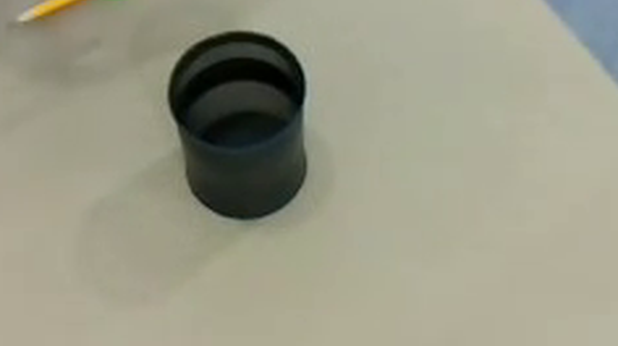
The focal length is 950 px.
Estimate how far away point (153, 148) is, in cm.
65.4
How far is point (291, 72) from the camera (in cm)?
57.1
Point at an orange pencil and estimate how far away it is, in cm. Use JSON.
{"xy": [53, 6], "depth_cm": 71.5}
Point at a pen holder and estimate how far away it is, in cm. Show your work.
Position in the image: (239, 85)
Edge pixels: (236, 32), (236, 218)
Size in pixels = 218 − 32 = 186 px
Physical size ≈ 12.1 cm
Depth = focal length × physical size ÷ size in pixels = 950 × 12.1 ÷ 186 = 61.8 cm
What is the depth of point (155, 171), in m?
0.65
